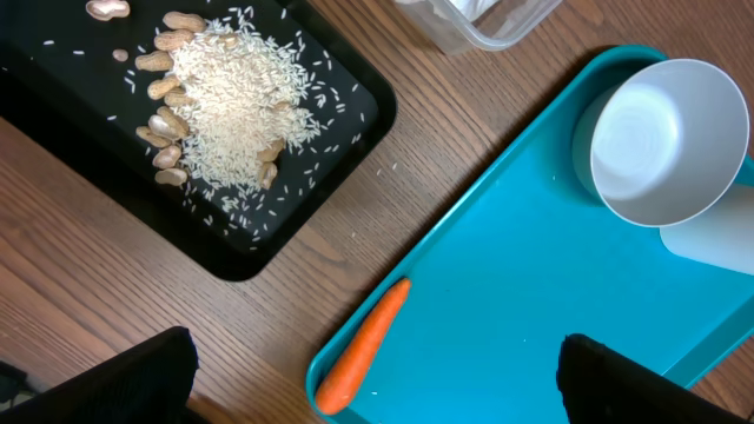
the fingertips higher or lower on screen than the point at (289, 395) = higher
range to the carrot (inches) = 12.6
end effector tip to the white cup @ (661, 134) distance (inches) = 13.3
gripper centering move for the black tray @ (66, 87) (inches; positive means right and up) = (-8.9, +1.3)
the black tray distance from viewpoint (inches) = 10.9
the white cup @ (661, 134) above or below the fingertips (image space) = above
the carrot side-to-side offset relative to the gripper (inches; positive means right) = -1.3
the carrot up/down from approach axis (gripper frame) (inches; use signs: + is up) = -7.9
